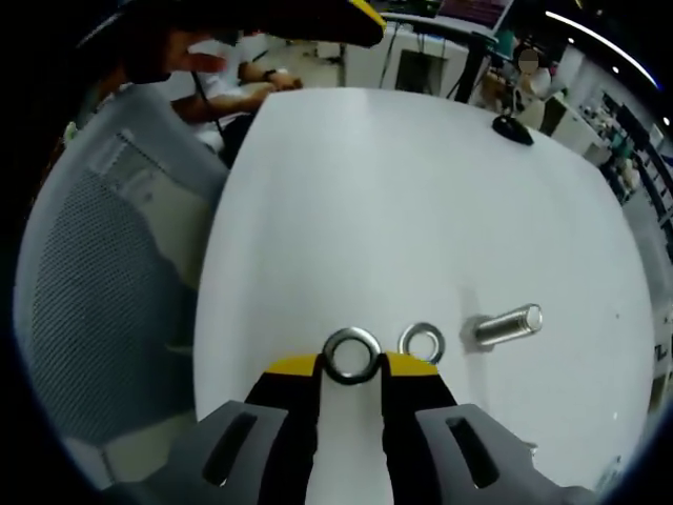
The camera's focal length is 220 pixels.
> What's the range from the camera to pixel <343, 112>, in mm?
276 millimeters
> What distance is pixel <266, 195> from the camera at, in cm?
20.2 centimeters
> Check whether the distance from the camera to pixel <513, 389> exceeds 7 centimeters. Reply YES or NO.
YES
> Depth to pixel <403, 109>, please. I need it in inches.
11.4 inches
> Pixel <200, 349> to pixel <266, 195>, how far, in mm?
153 millimeters
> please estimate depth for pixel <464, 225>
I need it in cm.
19.3 centimeters
